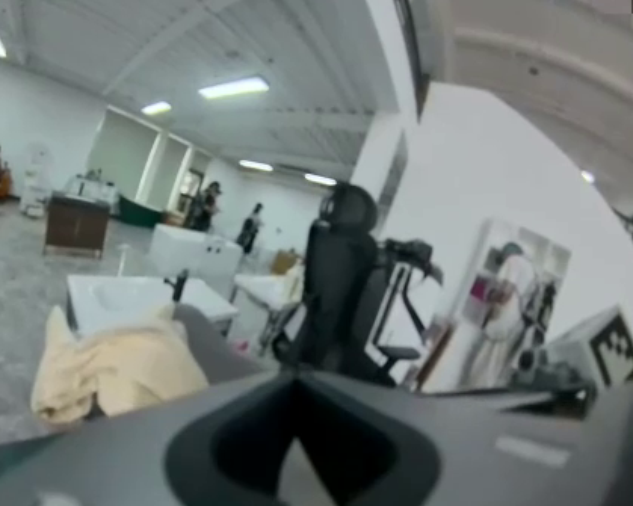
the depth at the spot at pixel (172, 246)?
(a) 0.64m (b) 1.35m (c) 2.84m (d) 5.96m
(c) 2.84m
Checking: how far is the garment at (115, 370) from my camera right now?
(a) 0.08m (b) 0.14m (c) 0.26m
(b) 0.14m
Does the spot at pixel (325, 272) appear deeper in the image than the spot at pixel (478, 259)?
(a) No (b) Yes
(a) No
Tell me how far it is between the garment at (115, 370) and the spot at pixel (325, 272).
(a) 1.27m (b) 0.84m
(b) 0.84m
